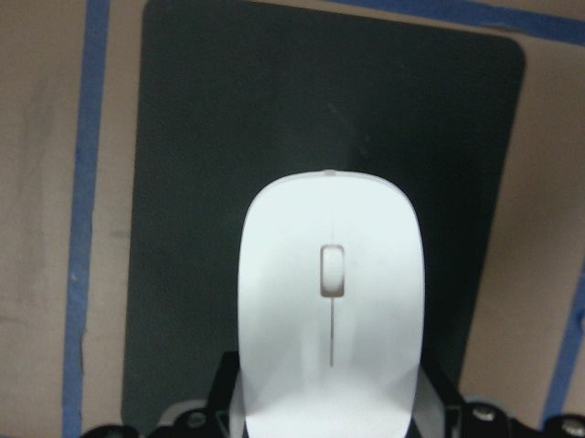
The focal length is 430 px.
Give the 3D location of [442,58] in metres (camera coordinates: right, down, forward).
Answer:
(0.064, -0.069, 0.183)

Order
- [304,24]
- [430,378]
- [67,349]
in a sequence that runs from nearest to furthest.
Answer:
[430,378], [304,24], [67,349]

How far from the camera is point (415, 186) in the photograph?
192mm

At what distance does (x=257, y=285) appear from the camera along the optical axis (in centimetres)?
13.4

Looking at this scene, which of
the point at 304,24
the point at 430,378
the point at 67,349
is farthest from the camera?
the point at 67,349

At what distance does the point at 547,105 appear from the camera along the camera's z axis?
7.33 inches

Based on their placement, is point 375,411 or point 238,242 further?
point 238,242

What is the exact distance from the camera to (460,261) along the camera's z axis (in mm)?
199

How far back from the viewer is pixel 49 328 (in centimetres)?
20.6

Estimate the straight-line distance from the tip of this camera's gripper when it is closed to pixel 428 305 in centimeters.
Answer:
6.9

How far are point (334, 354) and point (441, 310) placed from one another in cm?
8.8

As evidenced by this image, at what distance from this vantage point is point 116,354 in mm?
208

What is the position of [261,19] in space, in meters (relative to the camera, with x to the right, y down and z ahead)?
(-0.014, -0.085, 0.180)

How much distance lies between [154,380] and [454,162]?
17.7cm

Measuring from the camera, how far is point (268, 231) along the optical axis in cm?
13.3

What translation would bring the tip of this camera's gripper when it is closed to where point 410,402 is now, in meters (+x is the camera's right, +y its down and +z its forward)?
(0.027, 0.004, -0.019)

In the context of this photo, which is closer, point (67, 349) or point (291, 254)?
point (291, 254)

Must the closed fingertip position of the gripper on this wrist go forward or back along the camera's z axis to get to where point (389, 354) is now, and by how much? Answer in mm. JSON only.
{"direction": "back", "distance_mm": 23}

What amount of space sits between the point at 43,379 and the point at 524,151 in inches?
10.00

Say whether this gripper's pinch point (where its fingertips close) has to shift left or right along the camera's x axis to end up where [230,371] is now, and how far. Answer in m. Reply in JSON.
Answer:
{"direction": "left", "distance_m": 0.032}

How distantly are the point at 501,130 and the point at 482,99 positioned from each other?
0.055 feet

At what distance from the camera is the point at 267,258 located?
0.133 m

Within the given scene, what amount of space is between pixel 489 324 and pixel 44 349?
21.7 cm

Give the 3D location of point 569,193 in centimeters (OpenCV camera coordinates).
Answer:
(12.5, -1.1, 19.3)

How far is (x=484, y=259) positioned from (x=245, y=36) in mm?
147

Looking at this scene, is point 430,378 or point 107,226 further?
point 107,226

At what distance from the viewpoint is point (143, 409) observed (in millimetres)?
213
